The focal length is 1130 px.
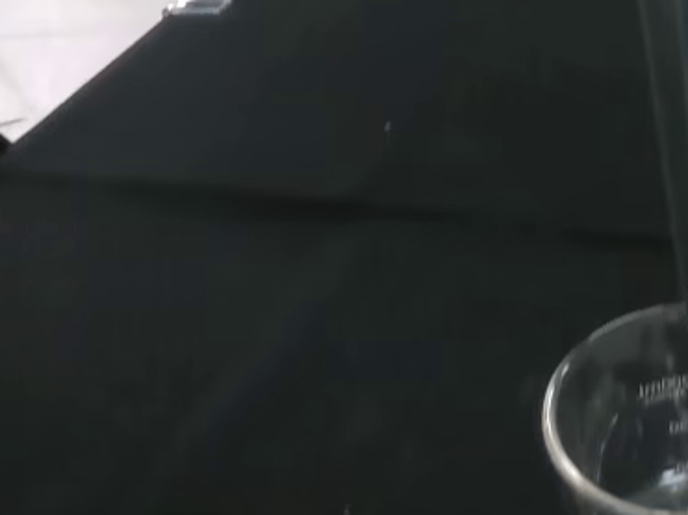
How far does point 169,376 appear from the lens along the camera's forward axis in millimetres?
467

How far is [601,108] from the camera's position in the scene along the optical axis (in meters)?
0.534

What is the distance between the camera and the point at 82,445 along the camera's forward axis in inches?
17.74

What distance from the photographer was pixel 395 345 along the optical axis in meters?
0.445

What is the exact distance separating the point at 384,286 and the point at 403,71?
179 millimetres

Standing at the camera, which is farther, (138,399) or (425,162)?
(425,162)

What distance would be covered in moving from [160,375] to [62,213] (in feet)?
0.500

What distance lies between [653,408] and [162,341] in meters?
0.249

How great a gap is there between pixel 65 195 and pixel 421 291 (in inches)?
8.92

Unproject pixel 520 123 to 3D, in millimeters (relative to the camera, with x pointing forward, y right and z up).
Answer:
(543, 85, 65)

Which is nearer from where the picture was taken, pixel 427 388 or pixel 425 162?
pixel 427 388

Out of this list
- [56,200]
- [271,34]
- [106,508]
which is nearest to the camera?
[106,508]

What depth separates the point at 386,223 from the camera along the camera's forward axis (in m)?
0.508

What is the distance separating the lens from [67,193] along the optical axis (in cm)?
60.3

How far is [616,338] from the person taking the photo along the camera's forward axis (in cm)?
27.9

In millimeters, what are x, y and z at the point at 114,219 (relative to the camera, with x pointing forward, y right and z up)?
(572, -112, 19)

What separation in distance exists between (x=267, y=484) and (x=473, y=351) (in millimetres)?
90

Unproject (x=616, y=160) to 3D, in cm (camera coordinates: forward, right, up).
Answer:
(49.8, 12.2, 4.4)

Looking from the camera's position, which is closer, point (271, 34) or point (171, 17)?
point (271, 34)

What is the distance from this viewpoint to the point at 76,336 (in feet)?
1.659

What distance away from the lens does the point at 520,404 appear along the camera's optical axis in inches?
15.86

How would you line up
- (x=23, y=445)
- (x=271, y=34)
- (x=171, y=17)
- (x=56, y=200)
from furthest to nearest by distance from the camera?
1. (x=171, y=17)
2. (x=271, y=34)
3. (x=56, y=200)
4. (x=23, y=445)
